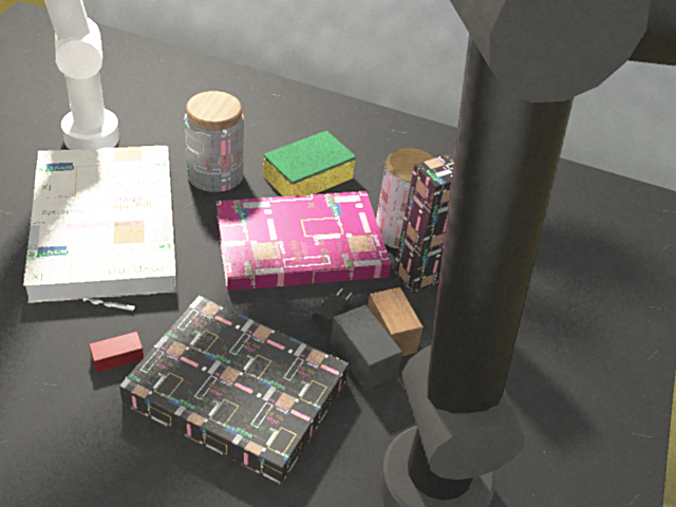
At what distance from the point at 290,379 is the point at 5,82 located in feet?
2.37

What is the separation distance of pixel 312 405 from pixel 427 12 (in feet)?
2.40

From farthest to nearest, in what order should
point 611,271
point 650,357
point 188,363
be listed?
point 611,271
point 650,357
point 188,363

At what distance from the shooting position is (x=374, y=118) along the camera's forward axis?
1279mm

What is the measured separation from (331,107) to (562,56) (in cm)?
88.8

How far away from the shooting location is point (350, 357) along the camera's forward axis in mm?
914

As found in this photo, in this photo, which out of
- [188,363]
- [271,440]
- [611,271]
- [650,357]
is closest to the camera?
[271,440]

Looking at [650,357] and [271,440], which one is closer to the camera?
[271,440]

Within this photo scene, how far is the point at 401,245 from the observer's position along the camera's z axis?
100.3 cm

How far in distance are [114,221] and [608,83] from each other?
0.78 meters

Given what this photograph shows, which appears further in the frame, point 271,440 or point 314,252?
point 314,252

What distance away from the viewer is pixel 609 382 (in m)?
0.95

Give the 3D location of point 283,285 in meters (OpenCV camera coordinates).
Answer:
(-0.067, 0.040, 1.009)

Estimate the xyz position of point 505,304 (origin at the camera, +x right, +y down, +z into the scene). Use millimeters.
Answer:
(119, 36, 583)

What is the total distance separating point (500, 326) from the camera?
601 mm

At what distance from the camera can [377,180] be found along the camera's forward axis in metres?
1.17

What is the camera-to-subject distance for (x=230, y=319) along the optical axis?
0.92 m

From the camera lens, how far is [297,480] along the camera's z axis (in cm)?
82.2

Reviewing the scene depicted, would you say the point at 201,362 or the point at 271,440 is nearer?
the point at 271,440

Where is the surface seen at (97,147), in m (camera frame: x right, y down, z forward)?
(-0.335, -0.148, 1.143)

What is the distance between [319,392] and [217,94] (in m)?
0.44

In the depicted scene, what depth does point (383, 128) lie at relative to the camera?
1263 mm

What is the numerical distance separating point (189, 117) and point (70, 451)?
444 millimetres
